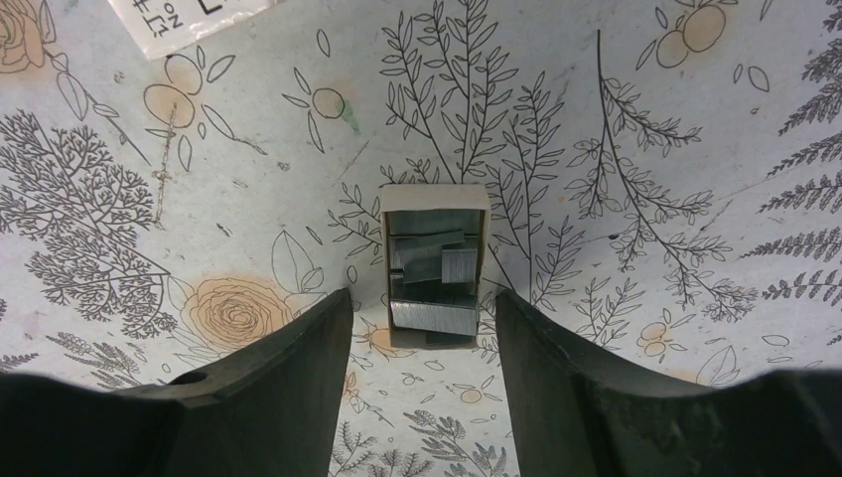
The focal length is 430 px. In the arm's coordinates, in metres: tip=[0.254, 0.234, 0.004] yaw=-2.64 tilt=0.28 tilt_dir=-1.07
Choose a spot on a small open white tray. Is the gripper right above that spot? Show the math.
Small open white tray: at (434, 205)
Spot straight below the gripper: (422, 296)
Error right in the image ≈ 0.004 m
Error up in the image ≈ 0.042 m
Image right, in the arm's axes = (cos(yaw), sin(yaw)) = (cos(-2.64), sin(-2.64)) = (-0.877, -0.481)
Image up, in the arm's axes = (-sin(yaw), cos(yaw)) = (0.481, -0.877)
Move = error right · image right + error up · image up = 0.004 · (-0.877, -0.481) + 0.042 · (0.481, -0.877) = (0.017, -0.039) m
New position = tip + move = (0.254, 0.234) + (0.017, -0.039) = (0.271, 0.195) m
Length of the move = √(0.017² + (-0.039)²) = 0.043 m
Lined up (within 0.02 m)? 0.043 ≥ 0.02, so no
